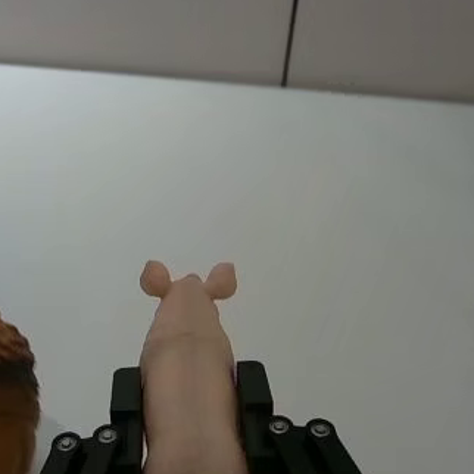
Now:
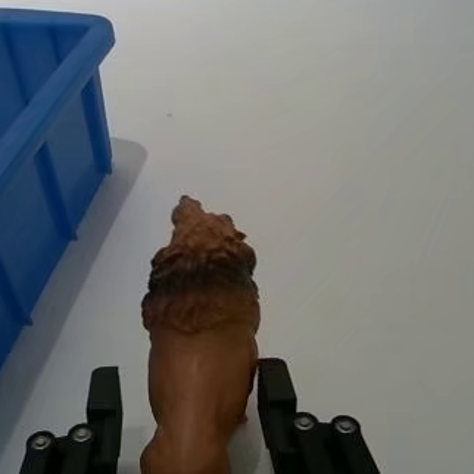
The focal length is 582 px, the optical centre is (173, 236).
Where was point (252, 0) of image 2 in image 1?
[96, 107]
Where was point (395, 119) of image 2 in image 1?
[198, 220]
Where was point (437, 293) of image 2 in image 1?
hidden
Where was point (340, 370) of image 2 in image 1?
hidden
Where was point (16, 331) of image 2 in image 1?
out of view
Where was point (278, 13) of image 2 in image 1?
[116, 120]
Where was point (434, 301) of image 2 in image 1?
hidden
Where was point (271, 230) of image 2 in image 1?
[76, 320]
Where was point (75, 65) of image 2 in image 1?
out of view
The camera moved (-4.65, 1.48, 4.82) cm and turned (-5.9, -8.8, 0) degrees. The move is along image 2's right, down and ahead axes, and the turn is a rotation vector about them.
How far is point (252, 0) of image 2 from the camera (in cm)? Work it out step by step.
In image 1: (96, 107)
Lens distortion: small
Corrected for the turn = (96, 107) rotated by (5.9, 8.8, 0) degrees = (185, 44)
Disparity in x = 185 - 252 = -67 px
Pixels from centre = 185 - 173 = 12 px
Depth = (focal length * move right - pixels from centre * move ahead) / disparity = (582 * (-4.65) - 12 * 4.82) / (-67) = (-2706.3 - 57.84) / (-67) = -2764.14 / (-67) = 41.3 cm
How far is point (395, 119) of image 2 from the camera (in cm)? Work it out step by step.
In image 1: (198, 220)
Lens distortion: small
Corrected for the turn = (198, 220) rotated by (5.9, 8.8, 0) degrees = (290, 159)
Disparity in x = 290 - 395 = -105 px
Pixels from centre = 290 - 173 = 117 px
Depth = (focal length * move right - pixels from centre * move ahead) / disparity = (582 * (-4.65) - 117 * 4.82) / (-105) = (-2706.3 - 563.94) / (-105) = -3270.24 / (-105) = 31.1 cm
